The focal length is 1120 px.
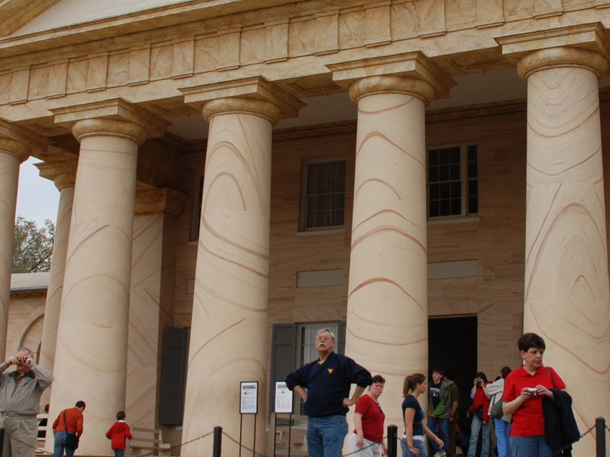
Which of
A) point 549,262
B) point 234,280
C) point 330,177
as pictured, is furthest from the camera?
point 330,177

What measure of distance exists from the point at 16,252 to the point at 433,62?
38362 millimetres

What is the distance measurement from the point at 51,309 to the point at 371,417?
14.0 m

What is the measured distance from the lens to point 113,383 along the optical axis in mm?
21387

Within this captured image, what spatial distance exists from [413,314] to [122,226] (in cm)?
668

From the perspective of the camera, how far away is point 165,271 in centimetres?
2757

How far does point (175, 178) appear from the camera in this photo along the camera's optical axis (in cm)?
2792

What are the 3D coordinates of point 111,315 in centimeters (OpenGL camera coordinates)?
(-364, -161, -2172)

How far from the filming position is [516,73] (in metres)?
22.1

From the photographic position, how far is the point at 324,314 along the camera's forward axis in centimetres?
2549

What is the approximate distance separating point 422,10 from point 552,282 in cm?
566

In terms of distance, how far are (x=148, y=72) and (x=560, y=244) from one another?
31.1 feet

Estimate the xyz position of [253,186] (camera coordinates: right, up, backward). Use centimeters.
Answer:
(-94, 79, -2080)

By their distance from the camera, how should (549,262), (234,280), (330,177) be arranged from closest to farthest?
(549,262) < (234,280) < (330,177)

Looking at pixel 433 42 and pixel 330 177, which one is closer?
pixel 433 42

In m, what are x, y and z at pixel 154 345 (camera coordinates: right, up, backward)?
(-3.41, -2.64, -26.20)

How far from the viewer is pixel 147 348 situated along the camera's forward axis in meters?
26.2

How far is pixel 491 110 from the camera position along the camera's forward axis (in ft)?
80.4

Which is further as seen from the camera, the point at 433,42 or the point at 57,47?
the point at 57,47

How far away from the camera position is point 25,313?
3181 cm

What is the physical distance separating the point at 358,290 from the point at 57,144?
992cm

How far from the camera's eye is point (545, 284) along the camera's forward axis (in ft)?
55.6

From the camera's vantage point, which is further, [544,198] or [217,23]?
[217,23]
